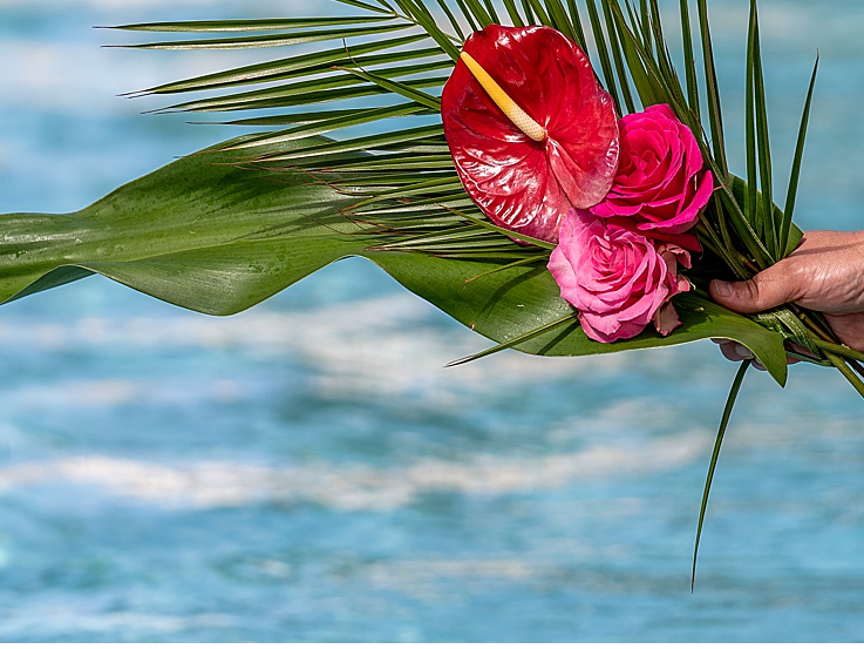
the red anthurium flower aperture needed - 8.6 centimetres.
